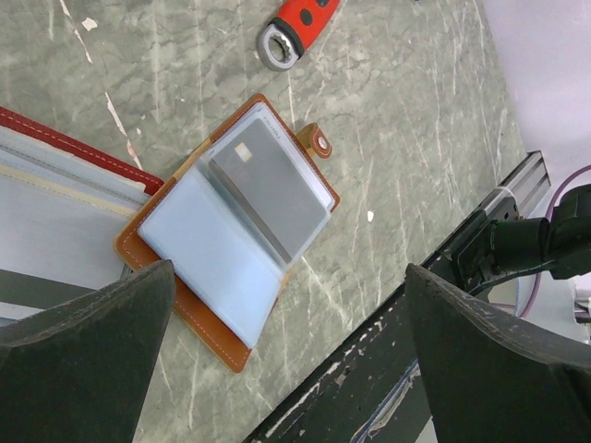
1. The spot at pixel (468,271): less than 90 centimetres from camera? Reply YES or NO.
YES
2. Estimate depth: the spot at pixel (336,132). (in centimetres) Round it. Just the number.
34
3. How far away from the viewer does the spot at pixel (502,318) sit? (in centimetres) Round it. Just the number.
9
4. How far does the spot at pixel (548,265) lie from the point of view of this shot? (in centimetres) Round it. Just the number.
42
5. Please compare the spot at pixel (340,75) and the spot at pixel (427,146) and say which is nearer to the camera.
spot at pixel (340,75)
6. what depth is the spot at pixel (85,53) at
(in centimetres) Round it. Just the number.
21
7. What's the distance between the spot at pixel (502,318) and the spot at pixel (427,146)? (in centimetres) Round it. Just the number.
37
8. How far does the spot at pixel (548,265) sit from the spot at pixel (468,271)? (in centimetres) Round it. Just the number.
8
